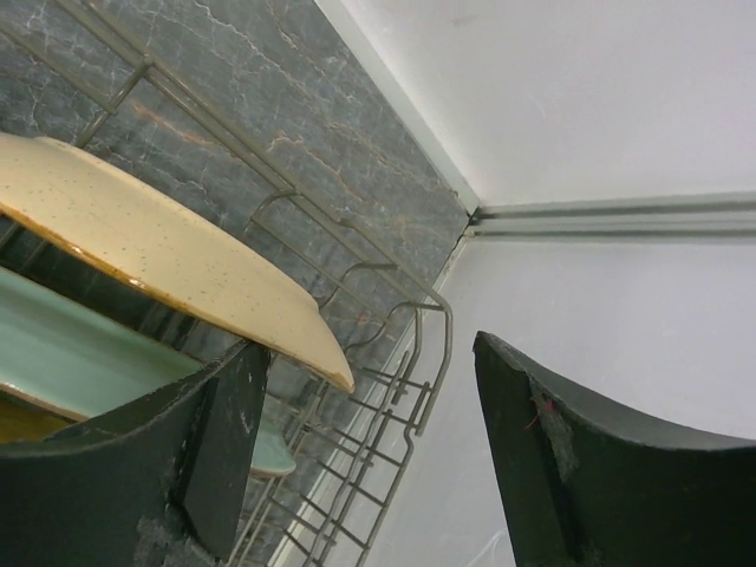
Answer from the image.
In the frame, the speckled cream plate at pixel 98,213 relative to the dish rack at pixel 311,520 is on the left.
the depth move for the speckled cream plate at pixel 98,213 to reach the dish rack at pixel 311,520, relative to the camera, is farther
Sliding the speckled cream plate at pixel 98,213 over to the dish rack at pixel 311,520 would move it in the image in this vertical direction: down.
